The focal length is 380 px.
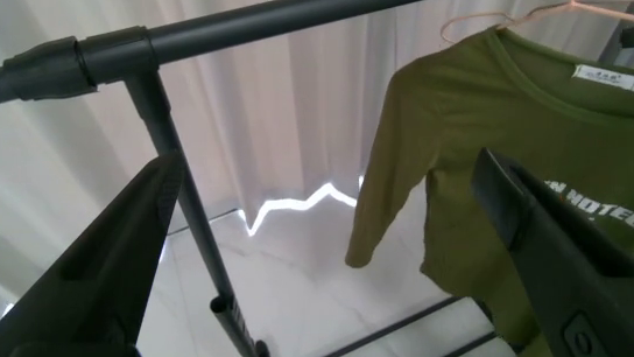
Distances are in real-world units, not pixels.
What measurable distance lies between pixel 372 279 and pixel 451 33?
2.808 feet

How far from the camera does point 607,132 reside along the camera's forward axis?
390 millimetres

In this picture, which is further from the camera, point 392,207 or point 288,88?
point 288,88

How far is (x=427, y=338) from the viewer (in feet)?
3.848

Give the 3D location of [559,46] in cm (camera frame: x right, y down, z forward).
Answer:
(94.4, -51.7, 149.4)

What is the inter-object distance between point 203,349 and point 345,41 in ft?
3.390

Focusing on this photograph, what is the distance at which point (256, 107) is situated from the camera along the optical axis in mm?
1150

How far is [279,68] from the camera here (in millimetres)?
1058

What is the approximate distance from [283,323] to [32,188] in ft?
2.755

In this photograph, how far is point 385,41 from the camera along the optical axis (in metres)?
1.123

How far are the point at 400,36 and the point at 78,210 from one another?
1.090 meters

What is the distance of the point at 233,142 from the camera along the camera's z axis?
3.767 ft

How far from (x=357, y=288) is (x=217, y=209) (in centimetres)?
57.0

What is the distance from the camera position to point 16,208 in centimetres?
102.3

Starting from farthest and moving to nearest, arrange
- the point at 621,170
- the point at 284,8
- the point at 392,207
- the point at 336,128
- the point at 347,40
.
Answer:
the point at 336,128
the point at 347,40
the point at 392,207
the point at 621,170
the point at 284,8

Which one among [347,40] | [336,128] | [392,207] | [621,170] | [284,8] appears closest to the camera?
[284,8]

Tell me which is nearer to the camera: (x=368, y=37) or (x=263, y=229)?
(x=368, y=37)

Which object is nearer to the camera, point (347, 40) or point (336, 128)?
point (347, 40)

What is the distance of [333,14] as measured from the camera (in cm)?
30.4

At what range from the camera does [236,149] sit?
45.86 inches

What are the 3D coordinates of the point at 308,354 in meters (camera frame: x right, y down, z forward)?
(-0.028, 0.535, 1.153)

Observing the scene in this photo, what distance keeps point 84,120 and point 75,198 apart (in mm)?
254

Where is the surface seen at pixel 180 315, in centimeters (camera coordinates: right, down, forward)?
(-45.6, 45.6, 123.2)
